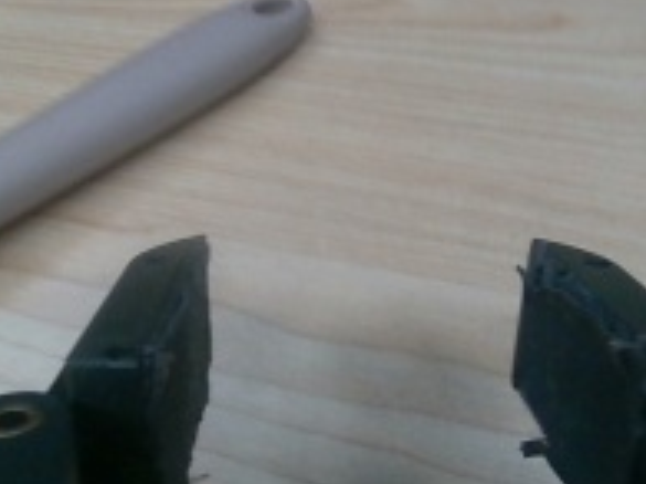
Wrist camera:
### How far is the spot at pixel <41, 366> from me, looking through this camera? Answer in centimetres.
Approximately 13.8 cm

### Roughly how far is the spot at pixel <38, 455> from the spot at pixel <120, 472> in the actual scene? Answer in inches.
Approximately 0.5 in

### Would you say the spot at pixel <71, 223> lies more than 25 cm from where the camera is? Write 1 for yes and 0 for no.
0

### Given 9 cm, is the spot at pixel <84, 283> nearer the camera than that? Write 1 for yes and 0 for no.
0

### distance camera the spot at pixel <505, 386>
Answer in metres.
Approximately 0.135 m

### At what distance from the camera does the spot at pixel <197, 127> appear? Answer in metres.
Approximately 0.178 m

